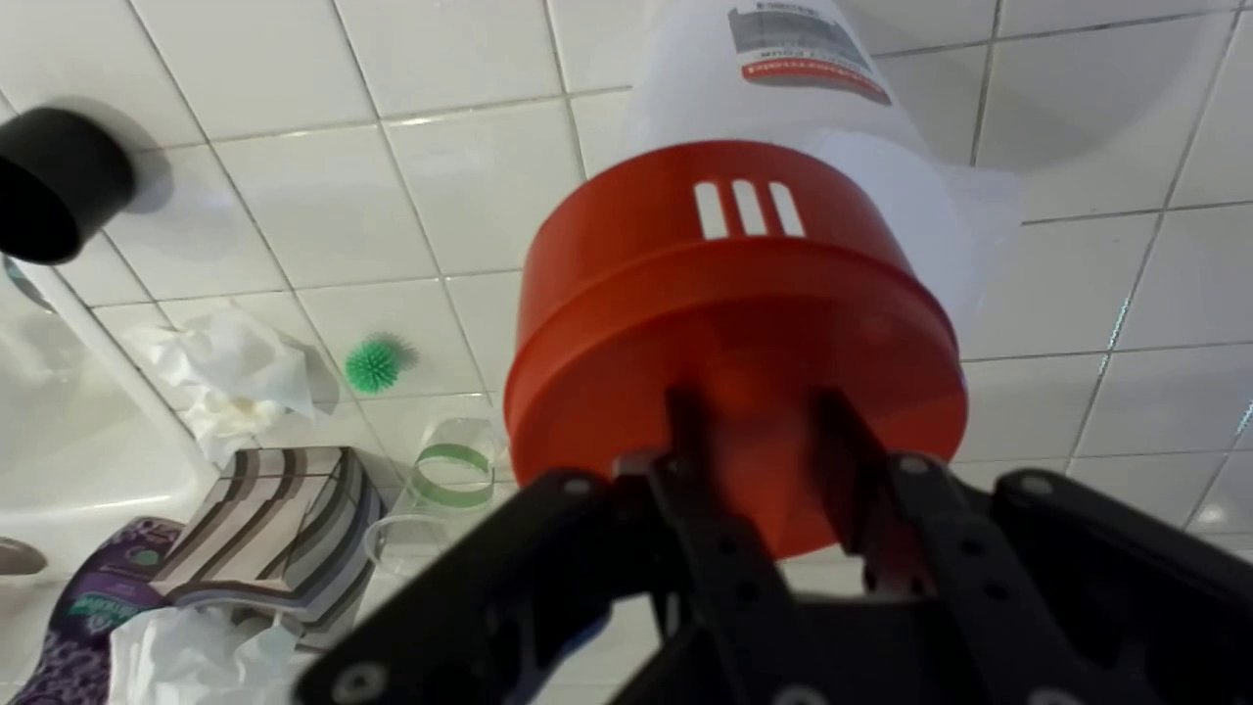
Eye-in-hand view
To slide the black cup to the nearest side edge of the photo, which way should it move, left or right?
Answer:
left
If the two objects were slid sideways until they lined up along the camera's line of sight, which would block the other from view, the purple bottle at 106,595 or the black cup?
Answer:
the black cup
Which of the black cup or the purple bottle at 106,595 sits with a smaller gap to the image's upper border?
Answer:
the black cup
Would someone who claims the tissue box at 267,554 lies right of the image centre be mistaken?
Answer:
yes
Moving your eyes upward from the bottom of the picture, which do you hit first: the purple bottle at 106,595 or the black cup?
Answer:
the purple bottle
